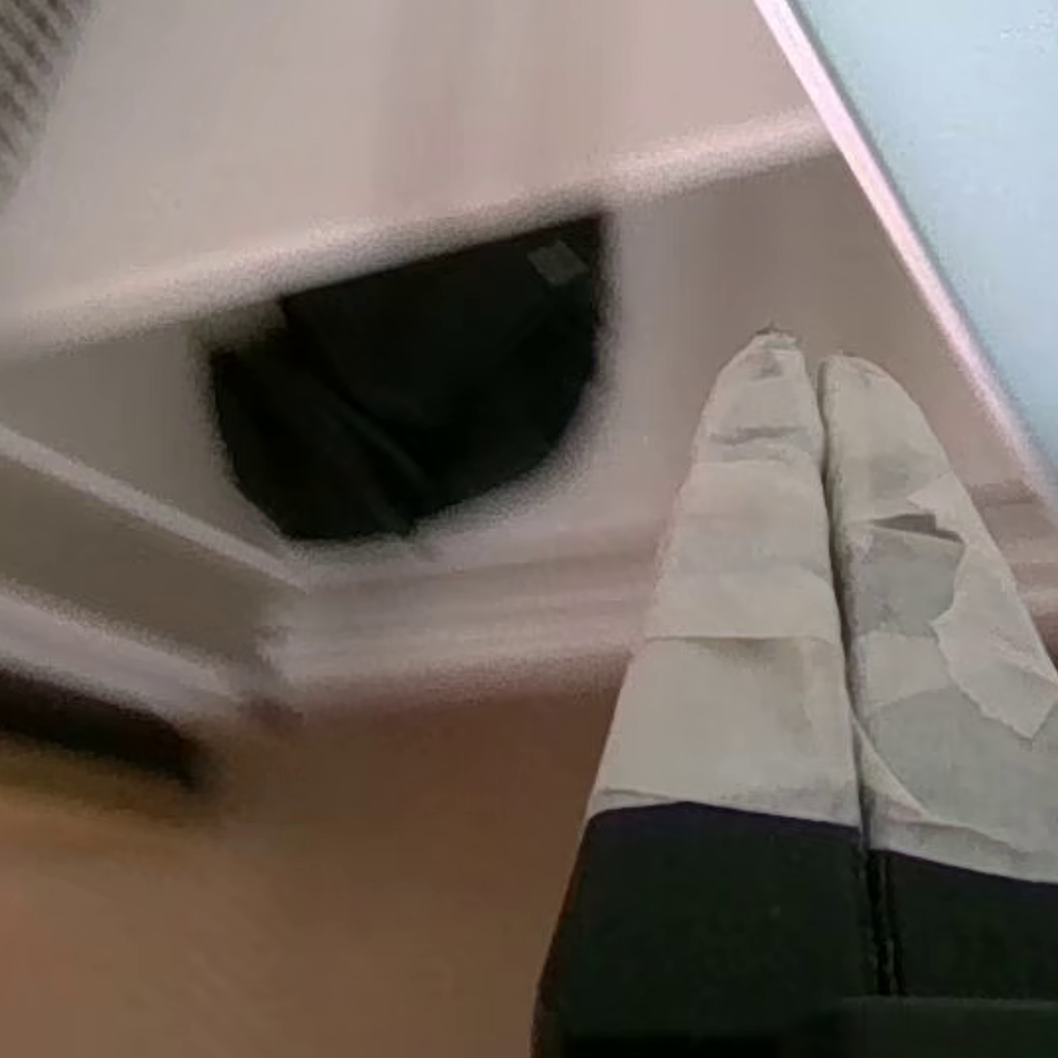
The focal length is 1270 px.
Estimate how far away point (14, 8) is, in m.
0.87
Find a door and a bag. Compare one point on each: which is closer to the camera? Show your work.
Door: at (1003, 97), depth ≈ 49.0 cm
Bag: at (409, 395), depth ≈ 111.7 cm
Depths: 49.0 < 111.7
Closer: door
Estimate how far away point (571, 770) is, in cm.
112.7
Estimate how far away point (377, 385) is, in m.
1.12
